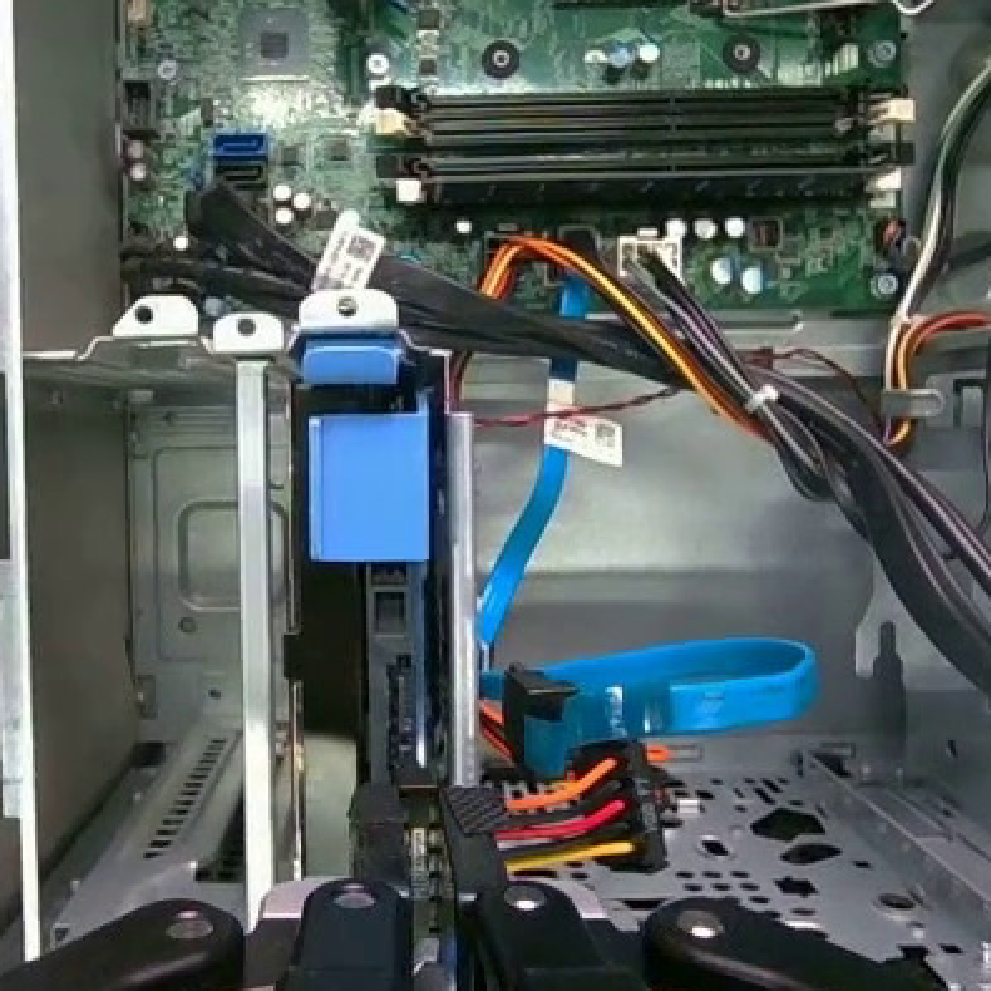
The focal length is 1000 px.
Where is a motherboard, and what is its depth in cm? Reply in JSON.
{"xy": [460, 38], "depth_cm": 31.4}
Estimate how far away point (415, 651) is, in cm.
18.3
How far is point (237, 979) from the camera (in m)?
0.104
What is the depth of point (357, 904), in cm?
11.0
